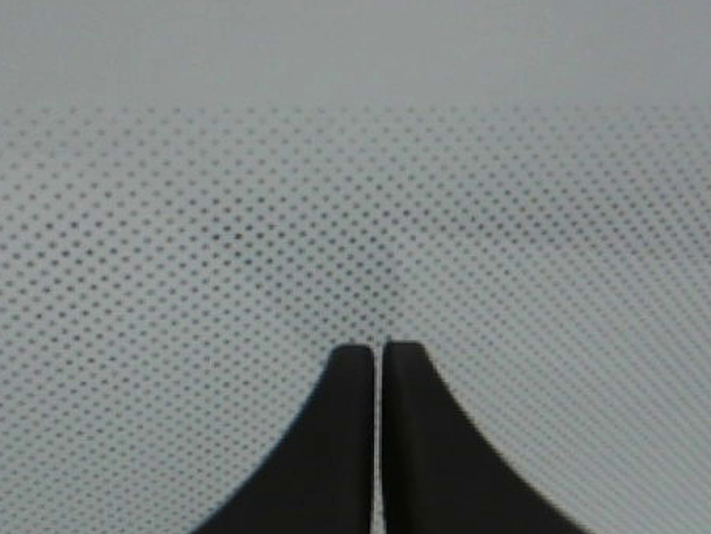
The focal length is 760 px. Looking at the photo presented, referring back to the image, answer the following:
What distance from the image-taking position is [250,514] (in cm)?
7.6

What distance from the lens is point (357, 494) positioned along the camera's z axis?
81 millimetres

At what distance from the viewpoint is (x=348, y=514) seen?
76 millimetres

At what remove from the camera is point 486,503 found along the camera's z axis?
0.077 m

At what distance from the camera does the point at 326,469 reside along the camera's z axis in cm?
8.4

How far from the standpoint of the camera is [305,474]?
8.3 centimetres

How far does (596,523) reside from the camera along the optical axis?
256mm

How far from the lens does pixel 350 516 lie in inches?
2.98
